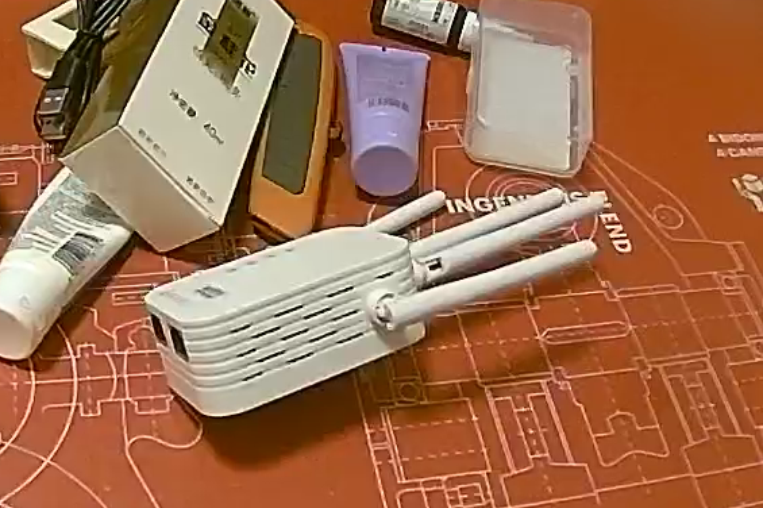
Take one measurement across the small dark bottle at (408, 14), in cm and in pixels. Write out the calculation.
Actual size ≈ 5.1 cm
Edges: (371, 4), (466, 30)
Size in the image = √((466 - 371)² + (30 - 4)²) = 98 px
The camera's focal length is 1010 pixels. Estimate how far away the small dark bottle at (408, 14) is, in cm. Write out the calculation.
Distance = focal length × actual size / size in the image = 1010 × 5.1 / 98 = 52.6 cm
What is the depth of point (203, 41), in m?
0.413
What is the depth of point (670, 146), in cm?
47.4
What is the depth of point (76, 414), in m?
0.359
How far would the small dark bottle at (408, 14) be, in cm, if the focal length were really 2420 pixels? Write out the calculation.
Distance = focal length × actual size / size in the image = 2420 × 5.1 / 98 = 125.9 cm
